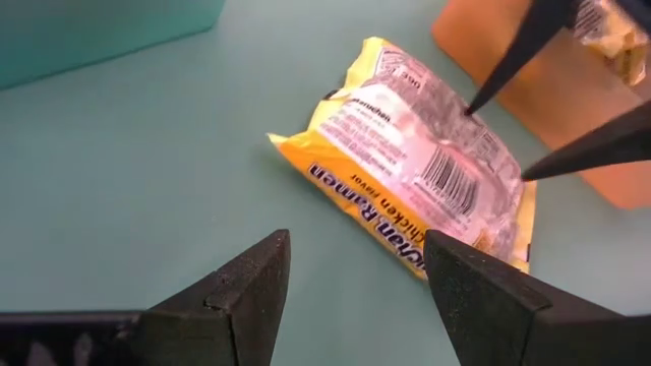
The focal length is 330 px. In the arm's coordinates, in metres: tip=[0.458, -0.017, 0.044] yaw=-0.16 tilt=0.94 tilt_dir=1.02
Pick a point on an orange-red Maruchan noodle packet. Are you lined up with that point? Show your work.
Orange-red Maruchan noodle packet: at (410, 163)
Where the gripper would land if lowered straight down: (314, 267)
Error right in the image ~ 0.038 m
Error up in the image ~ 0.049 m
Image right, in the arm's axes = (cos(yaw), sin(yaw)) = (cos(-0.16), sin(-0.16)) = (0.987, -0.159)
Image up, in the arm's axes = (-sin(yaw), cos(yaw)) = (0.159, 0.987)
Move = error right * image right + error up * image up = 0.038 * (0.987, -0.159) + 0.049 * (0.159, 0.987) = (0.045, 0.042) m
Target = tip + move = (0.458, -0.017) + (0.045, 0.042) = (0.503, 0.025) m
Length of the move = sqrt(0.045**2 + 0.042**2) = 0.062 m
Lined up (within 0.02 m)? 0.062 >= 0.02, so no
